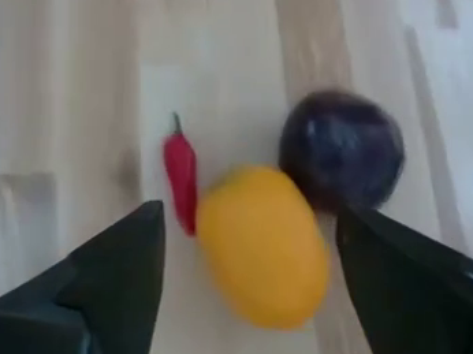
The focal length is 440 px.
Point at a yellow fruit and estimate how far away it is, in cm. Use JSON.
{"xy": [261, 243], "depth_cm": 19.1}
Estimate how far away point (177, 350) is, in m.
0.220
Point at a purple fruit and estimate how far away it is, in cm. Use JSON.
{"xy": [342, 152], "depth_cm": 20.7}
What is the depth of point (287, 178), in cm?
21.1
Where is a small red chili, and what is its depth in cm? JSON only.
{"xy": [181, 175], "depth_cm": 23.1}
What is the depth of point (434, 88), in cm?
28.9
